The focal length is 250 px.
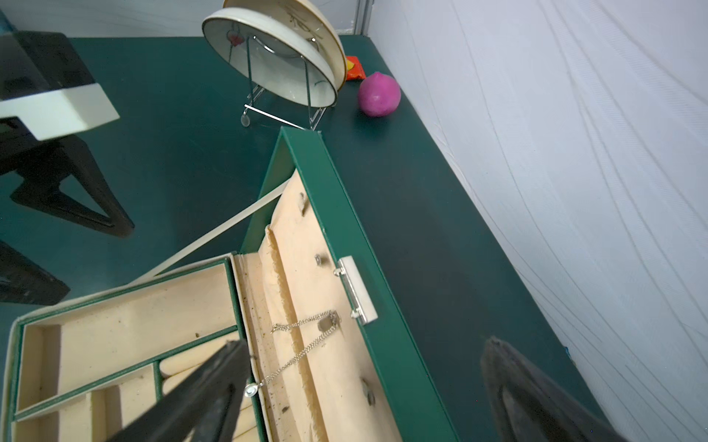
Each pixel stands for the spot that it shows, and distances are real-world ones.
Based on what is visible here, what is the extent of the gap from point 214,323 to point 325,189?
191 millimetres

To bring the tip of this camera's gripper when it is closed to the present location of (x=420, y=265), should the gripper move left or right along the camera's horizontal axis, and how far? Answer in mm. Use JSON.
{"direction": "right", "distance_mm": 91}

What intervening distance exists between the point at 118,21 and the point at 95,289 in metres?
0.486

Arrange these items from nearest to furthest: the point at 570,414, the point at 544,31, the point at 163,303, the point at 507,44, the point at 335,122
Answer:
the point at 570,414 → the point at 163,303 → the point at 544,31 → the point at 507,44 → the point at 335,122

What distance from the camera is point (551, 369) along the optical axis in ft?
1.190

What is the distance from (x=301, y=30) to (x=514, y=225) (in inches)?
16.54

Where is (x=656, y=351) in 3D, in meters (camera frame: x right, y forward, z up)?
(0.350, 0.296, -0.153)

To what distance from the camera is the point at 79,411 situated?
20.9 centimetres

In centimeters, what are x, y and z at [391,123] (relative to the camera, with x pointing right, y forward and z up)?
(6.3, 54.2, 18.6)

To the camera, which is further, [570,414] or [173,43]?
[173,43]

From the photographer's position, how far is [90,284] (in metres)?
0.279

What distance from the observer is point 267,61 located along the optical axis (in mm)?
361

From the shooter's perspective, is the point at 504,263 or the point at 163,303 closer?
the point at 163,303

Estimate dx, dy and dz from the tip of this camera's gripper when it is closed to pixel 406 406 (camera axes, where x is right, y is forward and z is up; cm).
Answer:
(1.9, 2.0, -3.2)

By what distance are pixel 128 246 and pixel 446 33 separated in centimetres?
57.8

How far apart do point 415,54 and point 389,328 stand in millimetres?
556

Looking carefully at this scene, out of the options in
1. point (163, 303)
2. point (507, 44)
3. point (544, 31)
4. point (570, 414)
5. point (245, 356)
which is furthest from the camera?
point (507, 44)

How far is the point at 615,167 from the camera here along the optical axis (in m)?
0.292

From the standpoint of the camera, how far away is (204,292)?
0.259 meters

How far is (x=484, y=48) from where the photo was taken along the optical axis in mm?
397

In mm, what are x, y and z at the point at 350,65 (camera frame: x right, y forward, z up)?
(-29, 564, 318)

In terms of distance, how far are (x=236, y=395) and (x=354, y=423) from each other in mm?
110

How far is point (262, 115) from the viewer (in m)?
0.466

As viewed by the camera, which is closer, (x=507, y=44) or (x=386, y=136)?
(x=507, y=44)

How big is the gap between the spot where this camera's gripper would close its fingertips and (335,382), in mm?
109

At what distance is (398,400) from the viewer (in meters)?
0.115

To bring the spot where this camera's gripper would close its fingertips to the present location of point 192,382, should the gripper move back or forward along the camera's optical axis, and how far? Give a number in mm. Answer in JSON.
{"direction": "back", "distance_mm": 20}
